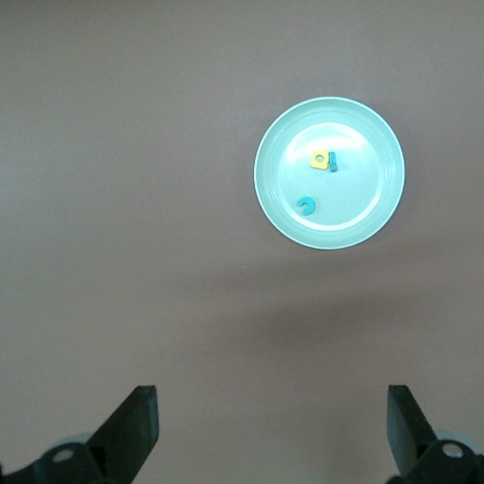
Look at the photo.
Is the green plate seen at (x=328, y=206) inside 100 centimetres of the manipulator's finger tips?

yep

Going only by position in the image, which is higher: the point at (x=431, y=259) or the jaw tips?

the point at (x=431, y=259)

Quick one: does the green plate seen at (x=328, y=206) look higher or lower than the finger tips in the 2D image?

higher

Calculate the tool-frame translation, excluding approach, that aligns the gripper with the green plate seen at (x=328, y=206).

right by 5.0 centimetres, then up by 8.4 centimetres

